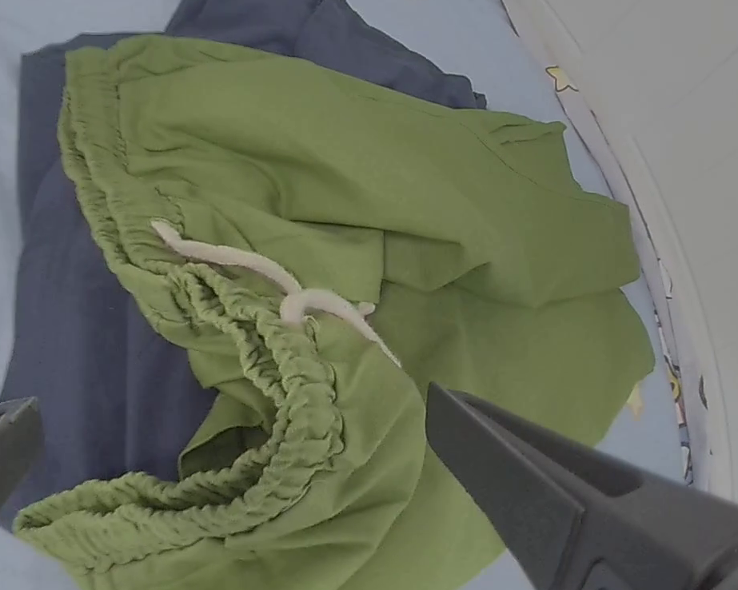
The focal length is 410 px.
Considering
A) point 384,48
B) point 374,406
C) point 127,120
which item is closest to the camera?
point 374,406

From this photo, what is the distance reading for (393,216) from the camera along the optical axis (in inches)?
7.77

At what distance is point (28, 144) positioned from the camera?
0.537ft

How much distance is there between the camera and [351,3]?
1.153ft

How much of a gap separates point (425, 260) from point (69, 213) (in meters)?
0.182

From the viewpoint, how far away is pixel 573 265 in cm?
33.1

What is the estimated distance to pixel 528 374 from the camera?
294 millimetres

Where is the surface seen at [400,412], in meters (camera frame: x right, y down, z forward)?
(0.012, 0.041, 0.151)

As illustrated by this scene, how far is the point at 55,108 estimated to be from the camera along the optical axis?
0.173 metres

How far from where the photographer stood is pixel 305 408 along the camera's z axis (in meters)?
0.122

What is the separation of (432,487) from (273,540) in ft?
0.240

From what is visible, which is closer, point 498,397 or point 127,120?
point 127,120

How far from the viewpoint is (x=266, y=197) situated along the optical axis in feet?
0.649

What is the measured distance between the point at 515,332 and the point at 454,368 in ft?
0.284

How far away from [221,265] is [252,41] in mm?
185

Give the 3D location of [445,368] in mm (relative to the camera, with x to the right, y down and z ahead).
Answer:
(41, 39, 231)

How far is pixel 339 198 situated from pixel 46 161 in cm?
16.1

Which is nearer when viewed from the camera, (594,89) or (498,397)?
(498,397)

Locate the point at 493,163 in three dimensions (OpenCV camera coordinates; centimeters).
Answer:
(9.4, -9.0, 29.8)

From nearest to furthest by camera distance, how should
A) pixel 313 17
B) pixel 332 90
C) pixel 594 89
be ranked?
pixel 332 90 → pixel 313 17 → pixel 594 89

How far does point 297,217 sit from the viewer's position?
0.202 metres

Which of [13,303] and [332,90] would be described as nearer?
[13,303]

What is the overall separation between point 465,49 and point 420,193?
1.017ft
